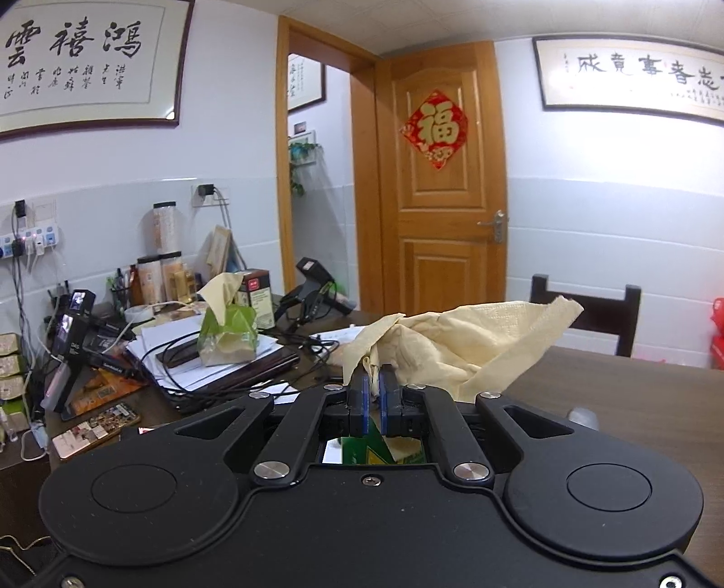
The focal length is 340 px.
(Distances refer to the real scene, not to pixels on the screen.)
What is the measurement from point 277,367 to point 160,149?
1002 mm

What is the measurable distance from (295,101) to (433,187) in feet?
5.30

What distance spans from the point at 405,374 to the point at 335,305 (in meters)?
0.71

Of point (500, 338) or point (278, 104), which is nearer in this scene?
point (500, 338)

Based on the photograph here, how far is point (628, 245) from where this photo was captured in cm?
139.6

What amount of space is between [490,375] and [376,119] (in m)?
2.20

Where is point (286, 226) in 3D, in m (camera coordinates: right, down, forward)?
(-0.399, -0.306, 1.517)

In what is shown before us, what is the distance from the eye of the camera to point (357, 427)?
96 mm

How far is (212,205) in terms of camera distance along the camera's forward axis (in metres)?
1.20

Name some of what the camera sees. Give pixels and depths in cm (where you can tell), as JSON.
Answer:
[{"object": "crumpled pale yellow tissue", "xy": [457, 344], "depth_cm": 14.4}, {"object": "tissue pack", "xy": [229, 335], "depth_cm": 51.2}, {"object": "green box", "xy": [362, 452]}, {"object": "dark chair", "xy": [588, 317], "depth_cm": 92.7}]

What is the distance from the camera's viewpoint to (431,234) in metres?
1.97

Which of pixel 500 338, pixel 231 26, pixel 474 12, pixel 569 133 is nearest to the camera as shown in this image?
pixel 500 338

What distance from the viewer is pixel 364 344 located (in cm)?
14.1

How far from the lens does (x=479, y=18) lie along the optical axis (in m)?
1.30

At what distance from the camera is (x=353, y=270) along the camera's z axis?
8.298 feet

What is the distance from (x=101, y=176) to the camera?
0.82m

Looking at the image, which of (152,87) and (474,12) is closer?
(152,87)

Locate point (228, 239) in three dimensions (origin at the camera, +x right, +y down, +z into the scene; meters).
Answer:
(-0.465, -0.172, 1.017)
